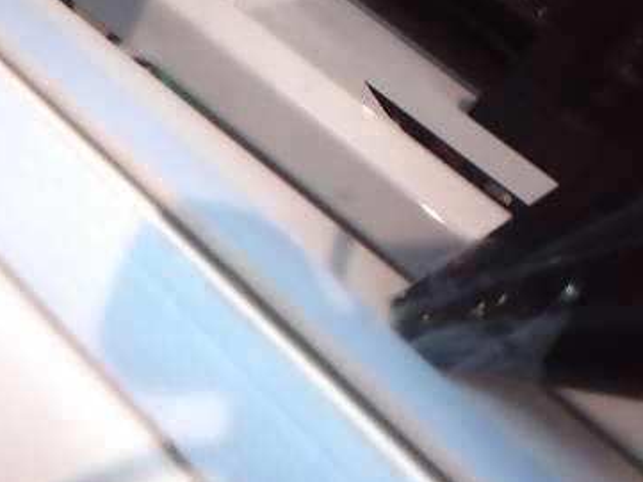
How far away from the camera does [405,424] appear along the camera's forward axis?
0.102 metres

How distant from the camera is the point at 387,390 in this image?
10.3cm

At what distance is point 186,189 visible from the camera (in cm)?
11.3

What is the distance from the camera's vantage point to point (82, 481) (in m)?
0.103

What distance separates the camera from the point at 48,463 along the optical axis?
4.16 inches

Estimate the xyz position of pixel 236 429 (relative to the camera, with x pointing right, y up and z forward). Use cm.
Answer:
(-1.1, -2.3, 10.1)

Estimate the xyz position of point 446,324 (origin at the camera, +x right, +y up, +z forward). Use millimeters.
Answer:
(15, -10, 101)

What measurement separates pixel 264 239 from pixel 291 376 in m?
0.020

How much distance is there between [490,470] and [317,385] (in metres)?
0.023

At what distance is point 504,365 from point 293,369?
26 mm

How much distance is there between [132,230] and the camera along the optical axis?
0.364ft

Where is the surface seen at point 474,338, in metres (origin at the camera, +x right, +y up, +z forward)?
(0.018, -0.012, 0.100)

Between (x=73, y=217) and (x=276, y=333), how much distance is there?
3.6 cm

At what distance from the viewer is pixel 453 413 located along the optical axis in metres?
0.104

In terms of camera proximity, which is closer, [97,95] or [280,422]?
[280,422]

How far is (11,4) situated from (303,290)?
0.071 m

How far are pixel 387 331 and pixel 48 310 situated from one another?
0.158 ft

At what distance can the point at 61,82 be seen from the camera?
0.397 ft

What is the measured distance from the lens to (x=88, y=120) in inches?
4.66
